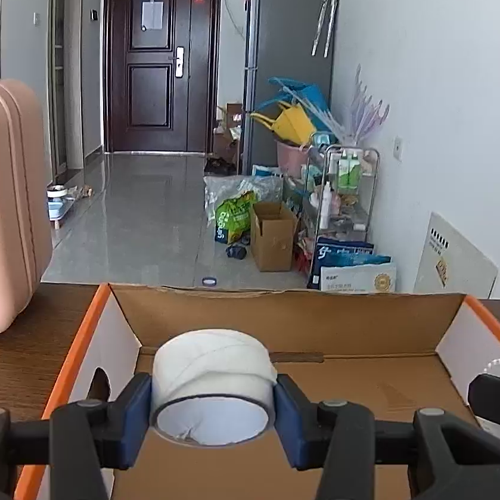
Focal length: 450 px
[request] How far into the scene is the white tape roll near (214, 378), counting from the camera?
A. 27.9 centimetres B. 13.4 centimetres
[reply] B
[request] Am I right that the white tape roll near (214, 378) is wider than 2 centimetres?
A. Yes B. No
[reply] A
